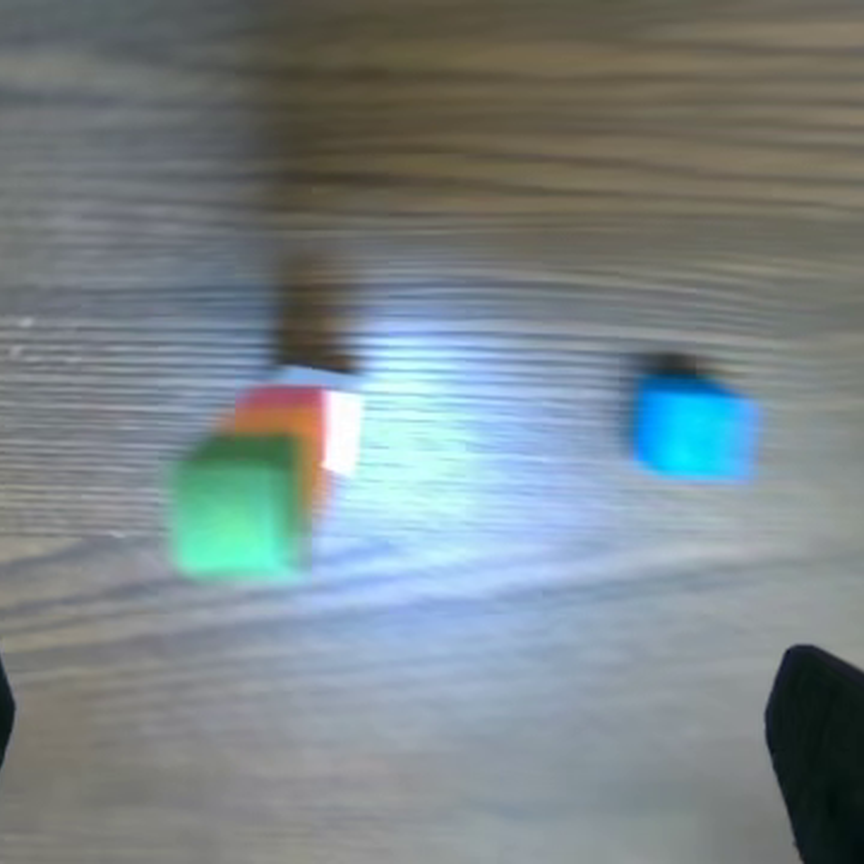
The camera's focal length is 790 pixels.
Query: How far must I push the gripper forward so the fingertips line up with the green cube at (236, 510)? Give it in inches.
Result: That'd be 2.8 in.
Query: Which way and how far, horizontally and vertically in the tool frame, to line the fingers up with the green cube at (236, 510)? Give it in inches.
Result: Shift 1.3 in to the left and 0.8 in down.
